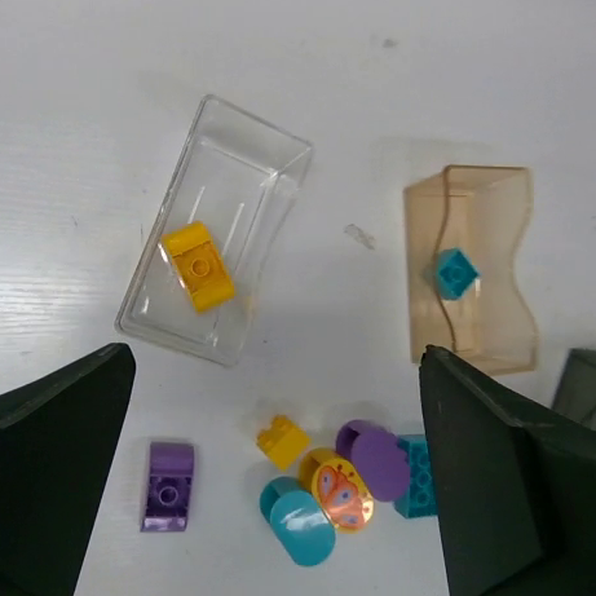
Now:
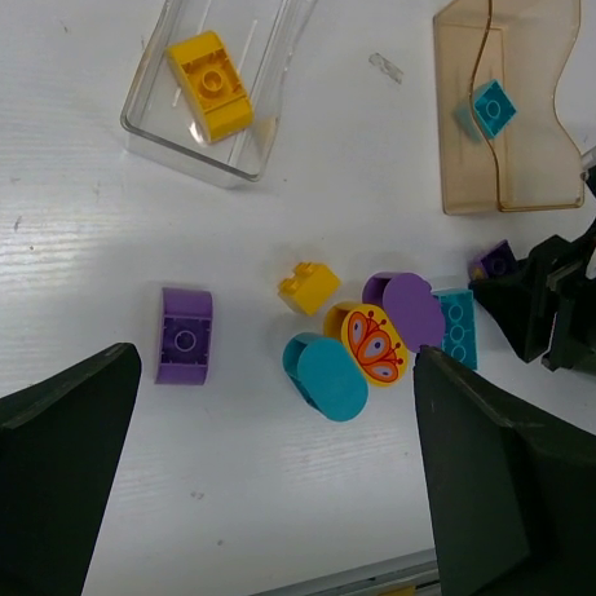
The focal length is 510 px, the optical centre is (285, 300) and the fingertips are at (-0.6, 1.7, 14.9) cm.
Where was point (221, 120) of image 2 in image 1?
[206, 300]
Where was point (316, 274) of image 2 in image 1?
[288, 434]
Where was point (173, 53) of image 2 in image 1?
[166, 244]
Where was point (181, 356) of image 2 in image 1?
[164, 509]
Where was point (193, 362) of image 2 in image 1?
[174, 513]
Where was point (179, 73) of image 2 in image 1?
[170, 260]
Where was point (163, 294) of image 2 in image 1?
[151, 449]
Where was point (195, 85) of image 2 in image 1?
[184, 272]
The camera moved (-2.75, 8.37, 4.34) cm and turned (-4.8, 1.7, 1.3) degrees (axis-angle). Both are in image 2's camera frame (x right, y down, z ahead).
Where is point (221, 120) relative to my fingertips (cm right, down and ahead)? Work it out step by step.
In image 1: (206, 300)
Lens distortion: small
Without the rotation = (206, 300) rotated by (4.8, -1.7, -1.3) degrees = (190, 259)
Shift in y = 259 - 120 = 139 px
Pixels from centre = 259 - 300 = -41 px
Depth = (focal length × move down - pixels from centre × move ahead) / shift = (510 × 8.37 - (-41) × 4.34) / 139 = (4268.7 - (-177.94)) / 139 = 4446.64 / 139 = 32.0 cm
Right of the camera = (x - centre x) × depth / focal length = (221 - 285) × 32.0 / 510 = -4.0 cm
Down from the camera = (y - centre y) × depth / focal length = (120 - 300) × 32.0 / 510 = -11.3 cm
Offset = (right, down, depth) - fingertips = (-4.0, -11.3, 32.0) - (-0.6, 1.7, 14.9) = (-3.4, -13.0, 17.1) cm
Would closing now pinch that exact spot? no
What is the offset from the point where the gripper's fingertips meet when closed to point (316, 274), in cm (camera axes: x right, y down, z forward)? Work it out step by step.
In image 1: (288, 434)
Lens distortion: small
Without the rotation = (288, 434) rotated by (4.8, -1.7, -1.3) degrees = (275, 389)
Shift in y = 389 - 274 = 115 px
Pixels from centre = 389 - 300 = 89 px
Depth = (focal length × move down - pixels from centre × move ahead) / shift = (510 × 8.37 - 89 × 4.34) / 115 = (4268.7 - 386.26) / 115 = 3882.44 / 115 = 33.8 cm
Right of the camera = (x - centre x) × depth / focal length = (316 - 285) × 33.8 / 510 = 2.1 cm
Down from the camera = (y - centre y) × depth / focal length = (274 - 300) × 33.8 / 510 = -1.7 cm
Offset = (right, down, depth) - fingertips = (2.1, -1.7, 33.8) - (-0.6, 1.7, 14.9) = (2.7, -3.4, 18.9) cm
Would closing now pinch that exact spot? no
